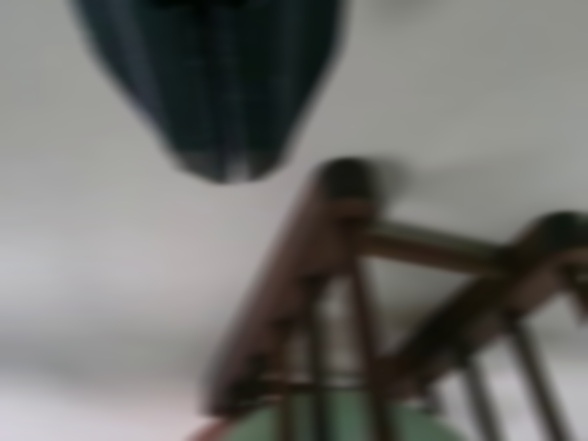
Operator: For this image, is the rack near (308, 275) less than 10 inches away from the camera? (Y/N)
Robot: Y
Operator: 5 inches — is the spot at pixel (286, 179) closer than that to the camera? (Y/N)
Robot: N
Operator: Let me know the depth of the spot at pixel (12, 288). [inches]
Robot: 9.0 inches
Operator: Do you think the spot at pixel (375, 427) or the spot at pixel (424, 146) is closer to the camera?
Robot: The spot at pixel (375, 427)
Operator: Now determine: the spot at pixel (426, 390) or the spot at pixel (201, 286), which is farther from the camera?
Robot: The spot at pixel (426, 390)
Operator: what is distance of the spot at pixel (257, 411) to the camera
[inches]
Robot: 9.3 inches
